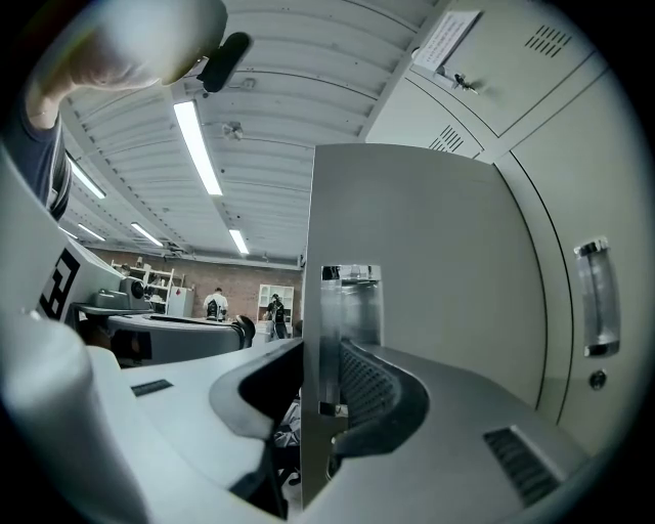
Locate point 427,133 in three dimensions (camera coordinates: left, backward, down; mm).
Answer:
(-217, -237, -280)

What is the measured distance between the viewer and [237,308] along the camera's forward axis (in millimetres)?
4118

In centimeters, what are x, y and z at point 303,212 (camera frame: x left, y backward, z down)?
(40.0, -267.9, -92.9)

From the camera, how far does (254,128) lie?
1.22 metres

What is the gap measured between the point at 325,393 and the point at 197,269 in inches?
224.22

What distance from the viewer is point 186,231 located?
2.99 meters

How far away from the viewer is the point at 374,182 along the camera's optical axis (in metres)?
0.12

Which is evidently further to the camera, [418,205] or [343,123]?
[343,123]

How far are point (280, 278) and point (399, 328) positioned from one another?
4.79 metres

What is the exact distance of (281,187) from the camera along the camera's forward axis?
6.895 ft

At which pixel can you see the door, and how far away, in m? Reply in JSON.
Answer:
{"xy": [410, 255], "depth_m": 0.110}

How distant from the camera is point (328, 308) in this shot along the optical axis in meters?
0.11

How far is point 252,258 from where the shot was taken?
14.340 ft

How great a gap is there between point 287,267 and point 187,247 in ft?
10.24

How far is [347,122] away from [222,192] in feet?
5.43

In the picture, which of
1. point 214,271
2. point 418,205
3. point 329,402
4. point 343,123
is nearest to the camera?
point 329,402

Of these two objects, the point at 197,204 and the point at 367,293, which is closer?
the point at 367,293

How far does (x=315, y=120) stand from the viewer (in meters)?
1.20
